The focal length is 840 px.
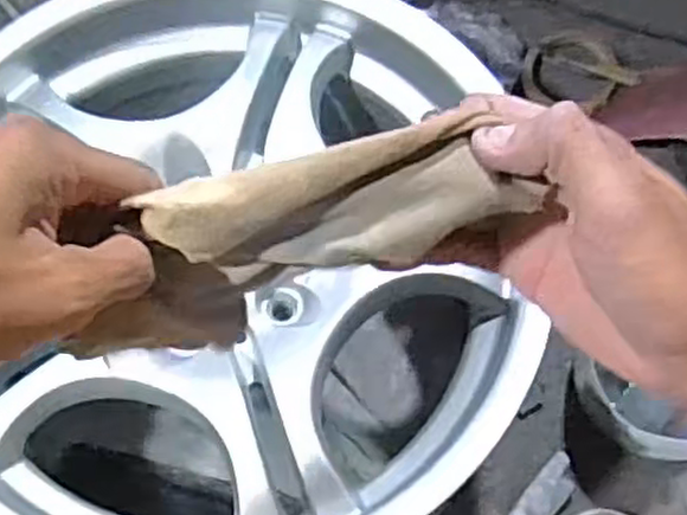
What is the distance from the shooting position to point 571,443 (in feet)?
2.506

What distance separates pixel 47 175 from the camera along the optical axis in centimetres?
26.0

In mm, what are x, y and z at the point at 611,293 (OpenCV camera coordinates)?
(89, 13, 287)

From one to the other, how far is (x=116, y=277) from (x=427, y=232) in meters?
0.108

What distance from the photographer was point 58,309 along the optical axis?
25.1 centimetres

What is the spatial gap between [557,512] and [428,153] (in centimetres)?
52.1

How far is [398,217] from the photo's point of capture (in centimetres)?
30.0

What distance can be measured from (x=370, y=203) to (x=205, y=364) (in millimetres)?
290

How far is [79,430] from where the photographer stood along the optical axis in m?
0.739

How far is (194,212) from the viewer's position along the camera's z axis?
282 mm

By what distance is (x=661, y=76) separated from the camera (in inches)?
33.54

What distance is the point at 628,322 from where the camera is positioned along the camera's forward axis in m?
0.291

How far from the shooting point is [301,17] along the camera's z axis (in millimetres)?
692

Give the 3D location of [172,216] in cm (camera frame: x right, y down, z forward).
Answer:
(-5.7, -1.3, 28.2)

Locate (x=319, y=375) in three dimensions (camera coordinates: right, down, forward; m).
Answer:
(-0.017, 0.079, 0.548)

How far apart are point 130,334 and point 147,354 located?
22.9 centimetres
